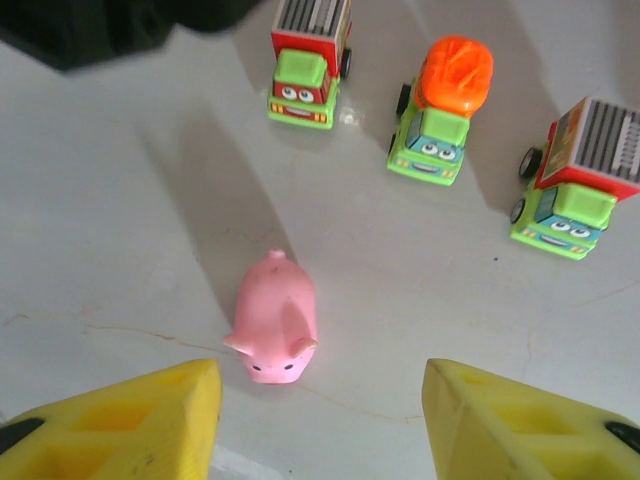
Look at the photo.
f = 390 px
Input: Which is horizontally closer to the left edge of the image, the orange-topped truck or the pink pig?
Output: The pink pig
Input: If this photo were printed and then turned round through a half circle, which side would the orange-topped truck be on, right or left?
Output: Left
